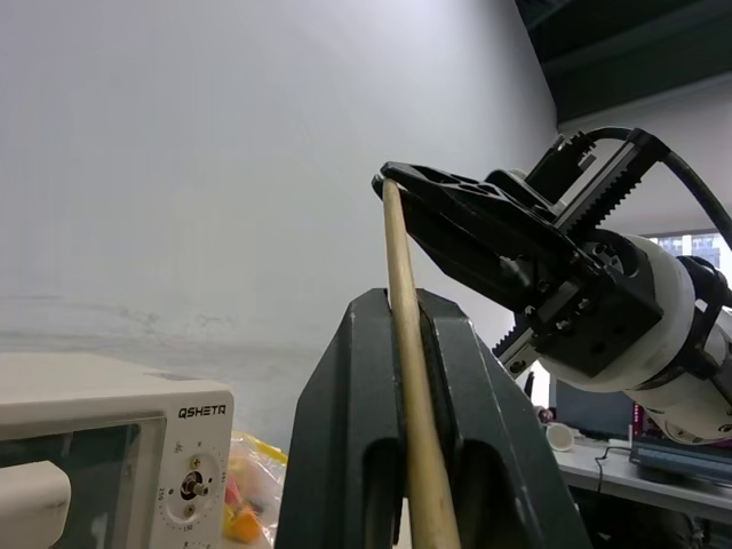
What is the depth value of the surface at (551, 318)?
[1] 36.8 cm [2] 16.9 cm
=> [2]
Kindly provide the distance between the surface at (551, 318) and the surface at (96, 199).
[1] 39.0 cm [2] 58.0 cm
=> [2]
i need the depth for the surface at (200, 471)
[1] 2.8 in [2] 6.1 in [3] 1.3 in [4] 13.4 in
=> [4]
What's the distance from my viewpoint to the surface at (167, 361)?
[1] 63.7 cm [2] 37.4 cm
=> [1]
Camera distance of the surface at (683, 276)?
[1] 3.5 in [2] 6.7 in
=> [2]
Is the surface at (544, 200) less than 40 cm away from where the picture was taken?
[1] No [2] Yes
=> [2]
